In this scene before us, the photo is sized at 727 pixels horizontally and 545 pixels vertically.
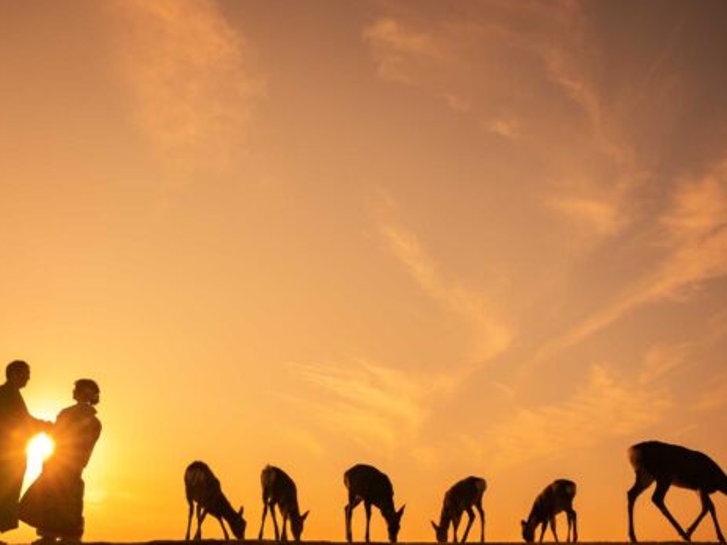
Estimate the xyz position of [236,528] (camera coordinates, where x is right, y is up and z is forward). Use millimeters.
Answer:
(-5036, -10128, 31462)

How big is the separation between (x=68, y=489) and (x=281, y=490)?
1495cm

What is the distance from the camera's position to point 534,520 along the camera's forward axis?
34104mm

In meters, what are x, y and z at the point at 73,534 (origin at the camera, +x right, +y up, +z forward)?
(-6.22, -5.62, 16.90)

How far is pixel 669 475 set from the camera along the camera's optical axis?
22379 mm

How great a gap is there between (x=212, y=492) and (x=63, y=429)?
13508mm

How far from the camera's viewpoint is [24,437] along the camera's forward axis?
17.4 metres

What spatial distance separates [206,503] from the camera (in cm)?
2955

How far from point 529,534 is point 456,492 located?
11.8ft

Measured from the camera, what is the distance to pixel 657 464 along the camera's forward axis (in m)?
22.6

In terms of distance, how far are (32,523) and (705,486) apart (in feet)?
57.0

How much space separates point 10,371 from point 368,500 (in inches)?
720

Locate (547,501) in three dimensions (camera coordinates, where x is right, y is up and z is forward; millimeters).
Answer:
(7524, -9429, 33189)

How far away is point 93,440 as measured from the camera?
1766 centimetres

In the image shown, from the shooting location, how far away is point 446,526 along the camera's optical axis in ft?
116

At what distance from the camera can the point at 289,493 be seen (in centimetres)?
3195

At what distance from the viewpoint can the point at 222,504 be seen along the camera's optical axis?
30985 millimetres

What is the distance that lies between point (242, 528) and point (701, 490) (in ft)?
57.3
